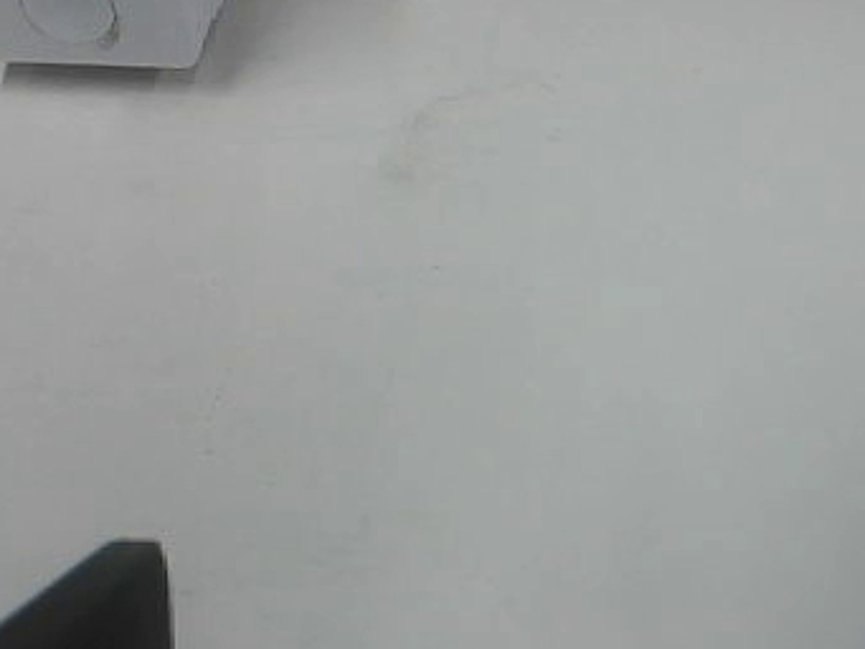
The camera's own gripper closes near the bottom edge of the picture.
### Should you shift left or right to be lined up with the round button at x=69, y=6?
Going by the photo, left.

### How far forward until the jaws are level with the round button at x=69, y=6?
Something like 40 cm.

